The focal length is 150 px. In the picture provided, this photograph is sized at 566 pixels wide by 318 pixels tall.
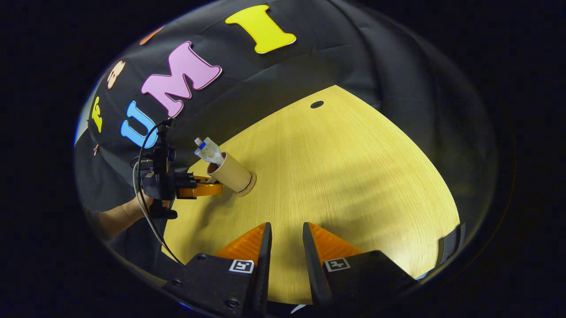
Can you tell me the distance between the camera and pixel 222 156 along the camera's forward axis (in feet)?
1.14

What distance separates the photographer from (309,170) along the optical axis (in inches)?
12.46

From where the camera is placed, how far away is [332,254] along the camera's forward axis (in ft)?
0.27

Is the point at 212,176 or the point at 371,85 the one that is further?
the point at 371,85

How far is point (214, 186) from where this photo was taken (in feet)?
1.11

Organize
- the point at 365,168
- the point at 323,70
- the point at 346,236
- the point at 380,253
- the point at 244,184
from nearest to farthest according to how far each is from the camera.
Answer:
the point at 380,253 < the point at 346,236 < the point at 365,168 < the point at 244,184 < the point at 323,70

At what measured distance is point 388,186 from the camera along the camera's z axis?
196 millimetres

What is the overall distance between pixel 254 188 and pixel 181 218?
0.48m

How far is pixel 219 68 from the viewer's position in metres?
0.40

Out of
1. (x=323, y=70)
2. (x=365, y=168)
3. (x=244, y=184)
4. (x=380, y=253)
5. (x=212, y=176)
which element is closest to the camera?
(x=380, y=253)

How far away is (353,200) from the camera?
21.9 centimetres

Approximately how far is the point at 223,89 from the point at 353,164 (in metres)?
0.58

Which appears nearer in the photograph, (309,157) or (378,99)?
(309,157)

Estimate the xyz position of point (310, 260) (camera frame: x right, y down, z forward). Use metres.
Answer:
(0.020, 0.082, 0.080)

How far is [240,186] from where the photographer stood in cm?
37.2

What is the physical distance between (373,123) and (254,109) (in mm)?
511

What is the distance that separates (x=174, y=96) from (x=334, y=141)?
2.245 ft

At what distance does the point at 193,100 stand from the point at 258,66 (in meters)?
0.33

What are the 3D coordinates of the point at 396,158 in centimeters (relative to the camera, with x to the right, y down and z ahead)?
(22.2, -0.9, 21.5)

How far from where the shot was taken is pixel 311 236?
11.5cm

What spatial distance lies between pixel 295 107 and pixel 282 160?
331 millimetres

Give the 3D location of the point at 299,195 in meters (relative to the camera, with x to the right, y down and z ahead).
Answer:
(0.033, 0.078, 0.285)

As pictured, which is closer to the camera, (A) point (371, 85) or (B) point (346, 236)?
(B) point (346, 236)
